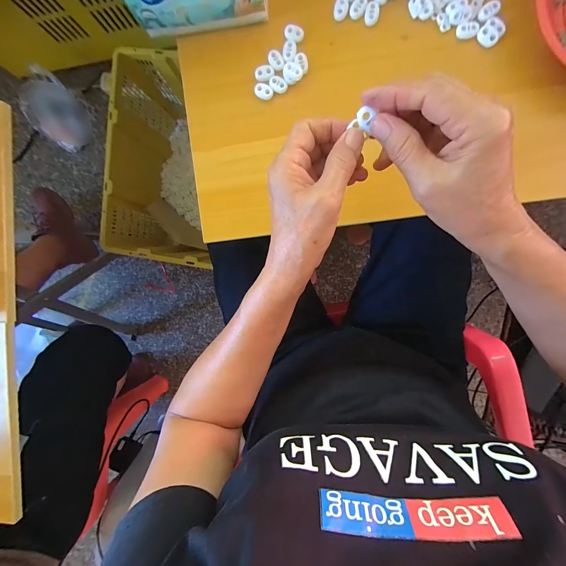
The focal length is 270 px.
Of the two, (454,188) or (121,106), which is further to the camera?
(121,106)

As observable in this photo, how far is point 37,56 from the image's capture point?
2.598ft

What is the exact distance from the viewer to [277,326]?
262 millimetres

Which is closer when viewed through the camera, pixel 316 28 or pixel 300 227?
pixel 300 227

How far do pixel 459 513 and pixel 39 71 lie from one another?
4.091ft

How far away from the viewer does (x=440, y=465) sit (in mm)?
185

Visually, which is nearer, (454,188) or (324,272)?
(454,188)

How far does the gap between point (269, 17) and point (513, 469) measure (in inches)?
18.73

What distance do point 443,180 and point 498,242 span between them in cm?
6.4

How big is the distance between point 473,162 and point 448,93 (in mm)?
45

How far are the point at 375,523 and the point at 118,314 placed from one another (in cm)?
97.3

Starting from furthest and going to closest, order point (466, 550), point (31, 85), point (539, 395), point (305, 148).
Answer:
point (31, 85)
point (539, 395)
point (305, 148)
point (466, 550)

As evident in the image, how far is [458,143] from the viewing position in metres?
0.173

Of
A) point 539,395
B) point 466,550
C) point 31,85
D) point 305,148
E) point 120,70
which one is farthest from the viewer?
point 31,85

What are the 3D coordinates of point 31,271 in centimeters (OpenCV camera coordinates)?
(-66.9, -3.1, 70.6)

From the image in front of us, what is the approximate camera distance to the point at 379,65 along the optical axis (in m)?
0.307

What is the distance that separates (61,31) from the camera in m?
0.723

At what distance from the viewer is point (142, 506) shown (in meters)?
0.197

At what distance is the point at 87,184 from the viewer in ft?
2.896

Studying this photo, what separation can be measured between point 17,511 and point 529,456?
0.626m

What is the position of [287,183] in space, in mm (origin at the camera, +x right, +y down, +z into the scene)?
(4, -76, 202)

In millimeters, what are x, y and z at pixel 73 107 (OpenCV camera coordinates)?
(-637, -535, 808)

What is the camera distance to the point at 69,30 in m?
0.720
